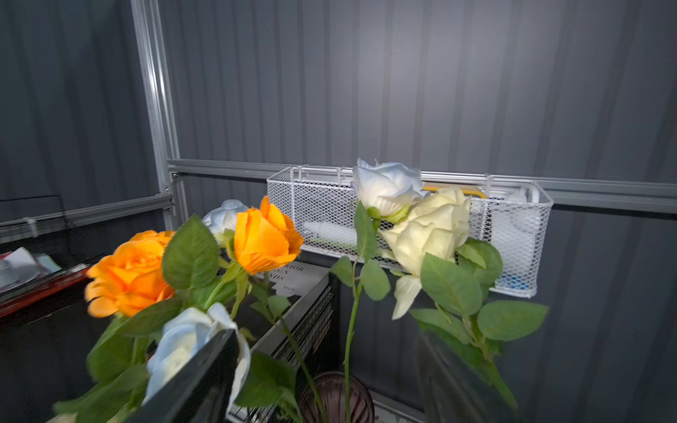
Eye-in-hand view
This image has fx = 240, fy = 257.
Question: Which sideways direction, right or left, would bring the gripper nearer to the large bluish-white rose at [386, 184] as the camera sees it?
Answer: right

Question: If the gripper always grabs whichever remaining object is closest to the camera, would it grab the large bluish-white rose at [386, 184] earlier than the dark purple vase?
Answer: yes

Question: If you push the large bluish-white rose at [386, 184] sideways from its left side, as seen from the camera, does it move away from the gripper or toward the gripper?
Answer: away from the gripper

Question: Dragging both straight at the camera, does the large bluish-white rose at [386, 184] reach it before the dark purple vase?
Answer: yes

